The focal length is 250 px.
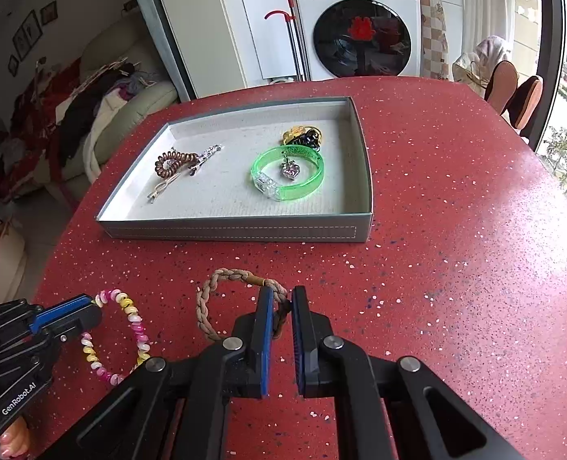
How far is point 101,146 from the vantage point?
33.04 inches

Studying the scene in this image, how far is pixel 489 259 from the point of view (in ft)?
0.536

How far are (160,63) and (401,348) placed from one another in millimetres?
1561

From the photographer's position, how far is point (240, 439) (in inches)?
4.80

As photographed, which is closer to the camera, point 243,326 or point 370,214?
point 243,326

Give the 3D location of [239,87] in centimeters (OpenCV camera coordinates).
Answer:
(-19.6, -64.3, 99.2)

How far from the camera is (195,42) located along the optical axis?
0.802 metres

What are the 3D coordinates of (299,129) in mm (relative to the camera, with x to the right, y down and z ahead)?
(20, -127, 299)

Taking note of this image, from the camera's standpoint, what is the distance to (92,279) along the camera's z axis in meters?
0.229

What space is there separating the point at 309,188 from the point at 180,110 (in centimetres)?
42.0

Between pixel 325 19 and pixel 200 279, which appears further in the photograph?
pixel 325 19

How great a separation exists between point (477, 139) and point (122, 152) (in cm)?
62.4

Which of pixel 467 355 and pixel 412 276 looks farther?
pixel 412 276

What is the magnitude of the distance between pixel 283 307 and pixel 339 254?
9.0 cm

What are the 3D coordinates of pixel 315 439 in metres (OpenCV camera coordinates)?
(0.021, 0.132, 0.117)

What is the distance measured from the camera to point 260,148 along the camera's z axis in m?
0.301

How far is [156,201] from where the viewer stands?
27.8 centimetres

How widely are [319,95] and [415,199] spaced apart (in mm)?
273

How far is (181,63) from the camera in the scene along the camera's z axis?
89.8 cm

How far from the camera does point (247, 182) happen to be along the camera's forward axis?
0.265m

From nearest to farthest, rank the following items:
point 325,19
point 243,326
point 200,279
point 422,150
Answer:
point 243,326 < point 200,279 < point 422,150 < point 325,19

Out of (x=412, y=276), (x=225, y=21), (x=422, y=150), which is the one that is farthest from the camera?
(x=225, y=21)

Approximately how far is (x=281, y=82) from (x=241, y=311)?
1386 millimetres
